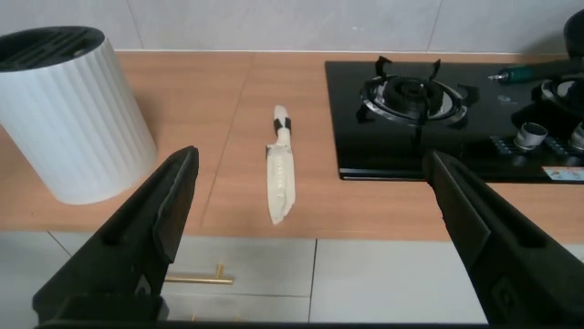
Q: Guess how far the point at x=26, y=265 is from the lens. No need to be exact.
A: 0.51 metres.
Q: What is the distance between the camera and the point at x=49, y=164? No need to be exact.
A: 0.37 metres.
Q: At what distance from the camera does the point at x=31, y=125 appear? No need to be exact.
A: 0.33 metres.
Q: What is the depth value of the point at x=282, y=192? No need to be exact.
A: 0.42 metres.
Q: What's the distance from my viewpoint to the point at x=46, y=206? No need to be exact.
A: 0.42 metres.
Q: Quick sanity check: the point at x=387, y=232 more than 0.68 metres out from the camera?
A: No.
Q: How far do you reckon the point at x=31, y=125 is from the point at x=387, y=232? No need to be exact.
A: 0.45 metres.
